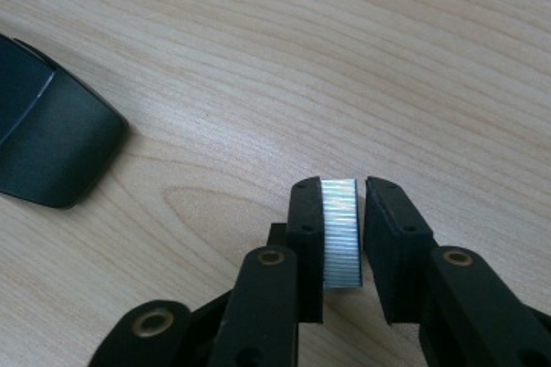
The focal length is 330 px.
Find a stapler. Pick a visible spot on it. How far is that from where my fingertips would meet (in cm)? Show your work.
Where the fingertips would meet: pixel (341, 202), depth ≈ 11.2 cm
Stapler: pixel (48, 146), depth ≈ 11.3 cm
Forward = object depth − fingertip depth = 11.3 − 11.2 = 0.1 cm
Right of the fingertips ≈ -10.0 cm
Down from the fingertips ≈ -1.9 cm
Distance = √(forward² + right² + down²) = √(0.1² + (-10.0)² + (-1.9)²) = 10.2 cm
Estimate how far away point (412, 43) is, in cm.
13.3
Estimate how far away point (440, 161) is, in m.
0.12
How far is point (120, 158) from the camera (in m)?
0.12
